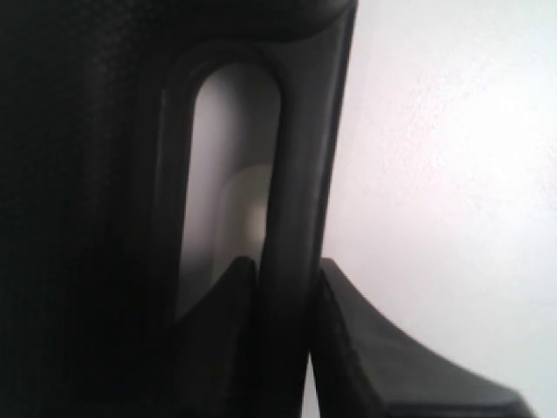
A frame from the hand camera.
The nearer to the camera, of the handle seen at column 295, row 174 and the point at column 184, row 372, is the point at column 184, row 372.
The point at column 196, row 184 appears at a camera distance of 135 mm.
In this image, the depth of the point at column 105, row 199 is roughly 108 mm.
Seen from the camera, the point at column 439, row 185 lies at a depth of 134 mm.
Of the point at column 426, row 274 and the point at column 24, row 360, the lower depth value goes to the point at column 24, row 360.
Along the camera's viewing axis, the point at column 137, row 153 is 110 mm out.
